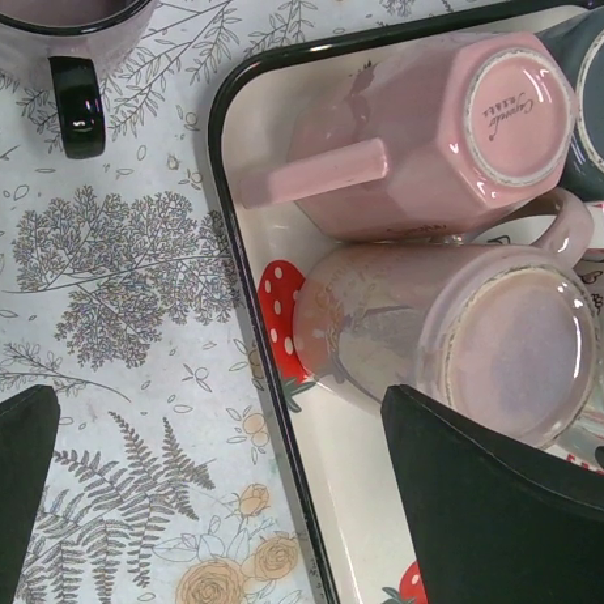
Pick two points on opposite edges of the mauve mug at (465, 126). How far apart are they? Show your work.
Actual size ≈ 12.2 cm
Endpoints: (305, 211), (563, 75)
Size in pixels = sqrt((563 - 305)^2 + (211 - 75)^2) = 292 px
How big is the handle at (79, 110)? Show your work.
Actual size ≈ 3.4 cm
Endpoints: (71, 58), (87, 157)
Size in pixels = sqrt((87 - 71)^2 + (157 - 58)^2) = 100 px
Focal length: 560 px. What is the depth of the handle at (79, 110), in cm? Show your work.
Distance from the camera = focal length * actual size / size in pixels = 560 * 3.4 / 100 = 19.0 cm
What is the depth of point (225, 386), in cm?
30.0
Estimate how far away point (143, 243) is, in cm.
27.9
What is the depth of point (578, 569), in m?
0.068
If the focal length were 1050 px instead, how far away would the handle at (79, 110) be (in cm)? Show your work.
Distance from the camera = focal length * actual size / size in pixels = 1050 * 3.4 / 100 = 35.7 cm
